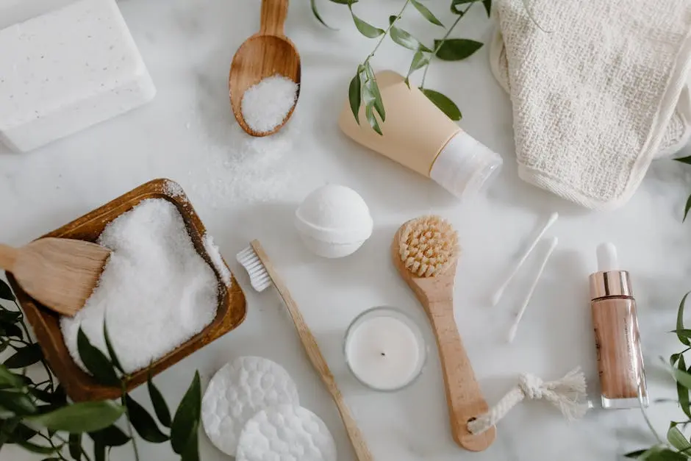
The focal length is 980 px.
Input: The wooden bowl seen at (91, 232) is how far from the camera?
Output: 57.6 cm
Input: What's the depth of the cotton swab seen at (531, 290) in this frame?
Output: 63.2 cm
Input: Range to the white rope seen at (538, 391)?
Output: 60.8 cm
Input: How far away from the viewer does the serum dropper bottle sit?
Output: 61.2 cm
Input: How far is the beige cosmetic tube seen at (423, 138) away from the cotton swab seen at (531, 290)?
Output: 12.0 cm
Input: How far into the scene is the beige cosmetic tube, counting from the camera?
Output: 62.3 cm
Input: From the camera, how far is the surface at (270, 349)?
Output: 62.0 cm
Input: Say the depth of the surface at (631, 351).
Output: 61.1 cm
